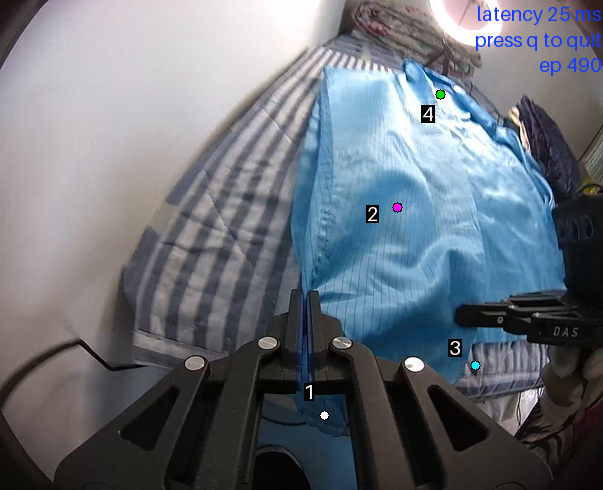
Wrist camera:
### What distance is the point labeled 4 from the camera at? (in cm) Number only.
48.1

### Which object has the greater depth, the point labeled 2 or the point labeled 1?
point labeled 2

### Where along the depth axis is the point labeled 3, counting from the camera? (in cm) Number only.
16.0

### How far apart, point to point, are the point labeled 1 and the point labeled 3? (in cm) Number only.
17.4

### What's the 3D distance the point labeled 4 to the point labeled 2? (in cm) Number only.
56.4

